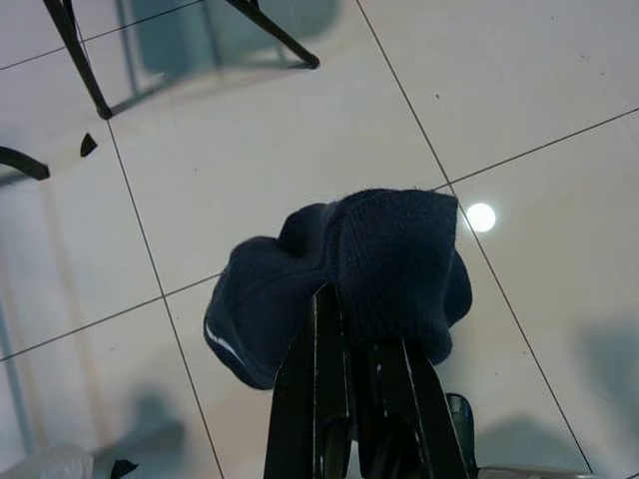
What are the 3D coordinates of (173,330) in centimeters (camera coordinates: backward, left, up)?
(-73.2, 26.7, -16.5)

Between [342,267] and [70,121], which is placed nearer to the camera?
[342,267]

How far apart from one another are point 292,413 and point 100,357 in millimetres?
779

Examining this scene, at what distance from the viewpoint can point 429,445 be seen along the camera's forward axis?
6.4 centimetres

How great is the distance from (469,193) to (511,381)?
0.345 m

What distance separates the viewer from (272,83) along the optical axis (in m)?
0.821

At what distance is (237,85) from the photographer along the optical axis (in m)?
0.819

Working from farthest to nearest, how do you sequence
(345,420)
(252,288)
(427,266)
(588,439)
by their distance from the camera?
(588,439) > (252,288) > (427,266) > (345,420)

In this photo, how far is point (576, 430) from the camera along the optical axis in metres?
0.680

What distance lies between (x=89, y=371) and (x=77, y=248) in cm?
22.3

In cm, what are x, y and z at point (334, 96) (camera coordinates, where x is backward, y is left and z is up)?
(-81.5, -2.5, 28.5)

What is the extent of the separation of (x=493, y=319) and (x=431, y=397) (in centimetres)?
72.2

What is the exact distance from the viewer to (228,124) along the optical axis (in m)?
0.803

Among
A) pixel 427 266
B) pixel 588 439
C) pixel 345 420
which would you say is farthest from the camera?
pixel 588 439

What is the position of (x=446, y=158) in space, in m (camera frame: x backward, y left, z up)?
(-0.789, -0.240, 0.156)

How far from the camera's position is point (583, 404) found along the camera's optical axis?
0.690 metres

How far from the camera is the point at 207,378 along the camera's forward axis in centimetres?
70.8

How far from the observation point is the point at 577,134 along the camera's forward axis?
808 millimetres

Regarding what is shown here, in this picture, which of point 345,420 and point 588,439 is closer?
point 345,420

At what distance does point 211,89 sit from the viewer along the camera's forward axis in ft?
2.679

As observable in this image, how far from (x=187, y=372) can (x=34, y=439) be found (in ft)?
0.879

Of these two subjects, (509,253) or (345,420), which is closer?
(345,420)
